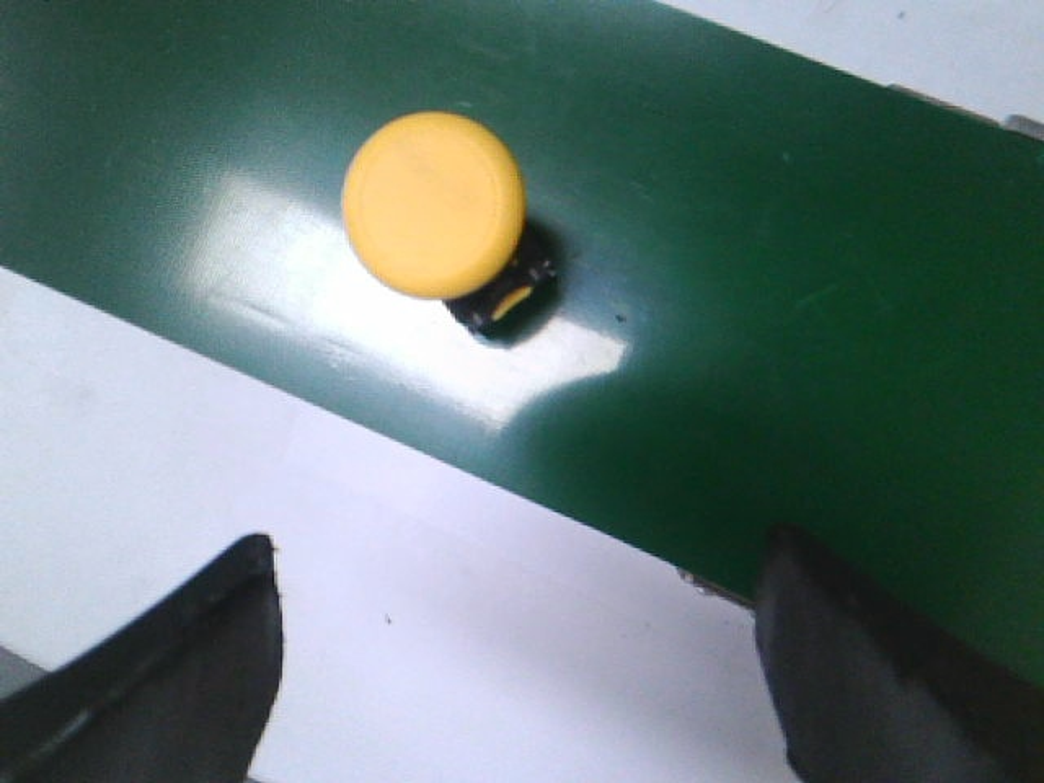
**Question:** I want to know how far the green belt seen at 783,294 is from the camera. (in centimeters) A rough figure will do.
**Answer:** Measured from the camera, the green belt seen at 783,294 is 23 cm away.

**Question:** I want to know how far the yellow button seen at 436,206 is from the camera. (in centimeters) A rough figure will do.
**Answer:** Measured from the camera, the yellow button seen at 436,206 is 16 cm away.

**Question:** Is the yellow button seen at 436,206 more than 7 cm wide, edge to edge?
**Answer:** no

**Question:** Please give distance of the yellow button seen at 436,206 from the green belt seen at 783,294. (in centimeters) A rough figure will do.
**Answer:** The 3D distance between the yellow button seen at 436,206 and the green belt seen at 783,294 comes to 12 cm.

